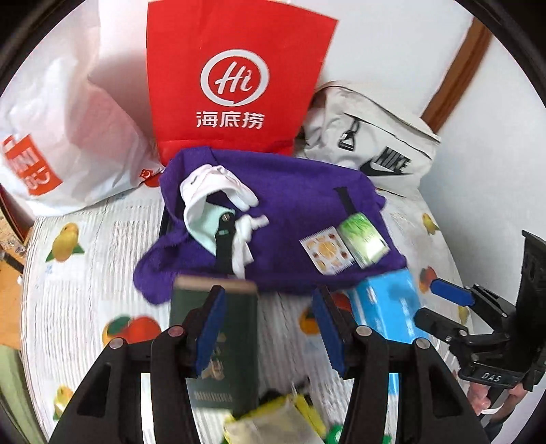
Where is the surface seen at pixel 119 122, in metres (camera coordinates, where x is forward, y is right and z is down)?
(0.192, -0.197, -0.151)

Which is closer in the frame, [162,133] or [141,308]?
[141,308]

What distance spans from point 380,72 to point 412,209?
1.117 feet

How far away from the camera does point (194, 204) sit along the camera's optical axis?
0.214 m

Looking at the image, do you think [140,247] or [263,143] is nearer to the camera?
[140,247]

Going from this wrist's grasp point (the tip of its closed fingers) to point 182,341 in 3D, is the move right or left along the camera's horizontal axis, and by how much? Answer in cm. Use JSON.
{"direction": "left", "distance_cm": 3.4}

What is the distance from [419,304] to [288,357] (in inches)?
7.40

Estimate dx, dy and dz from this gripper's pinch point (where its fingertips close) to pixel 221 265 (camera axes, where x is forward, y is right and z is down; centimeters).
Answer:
(9.6, -5.3, -0.4)

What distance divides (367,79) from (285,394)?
0.593 meters

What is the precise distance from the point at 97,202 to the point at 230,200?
0.220m

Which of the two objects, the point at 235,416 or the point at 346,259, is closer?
the point at 235,416

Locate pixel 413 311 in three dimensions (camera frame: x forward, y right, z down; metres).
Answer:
(0.211, 0.186, 0.095)

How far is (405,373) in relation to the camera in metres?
0.057

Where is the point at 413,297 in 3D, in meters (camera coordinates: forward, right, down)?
(0.221, 0.189, 0.079)

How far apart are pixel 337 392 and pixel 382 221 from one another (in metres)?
0.268

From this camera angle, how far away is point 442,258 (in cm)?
36.6

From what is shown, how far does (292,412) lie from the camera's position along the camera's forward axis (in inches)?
6.04

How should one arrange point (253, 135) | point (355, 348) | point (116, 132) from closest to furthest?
point (355, 348)
point (116, 132)
point (253, 135)

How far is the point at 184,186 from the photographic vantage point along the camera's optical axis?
260 millimetres

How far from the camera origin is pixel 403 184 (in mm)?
387

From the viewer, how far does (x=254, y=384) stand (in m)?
0.144

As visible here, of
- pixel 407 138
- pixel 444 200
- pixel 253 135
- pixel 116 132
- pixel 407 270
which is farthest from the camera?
pixel 444 200

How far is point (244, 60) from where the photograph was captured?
181mm

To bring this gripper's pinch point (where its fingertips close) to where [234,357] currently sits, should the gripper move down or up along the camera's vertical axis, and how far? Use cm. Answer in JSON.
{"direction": "down", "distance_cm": 6.4}

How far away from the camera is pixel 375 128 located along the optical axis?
30.6 centimetres

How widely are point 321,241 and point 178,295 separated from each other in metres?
0.207

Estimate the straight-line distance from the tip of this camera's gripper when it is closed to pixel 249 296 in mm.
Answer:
56
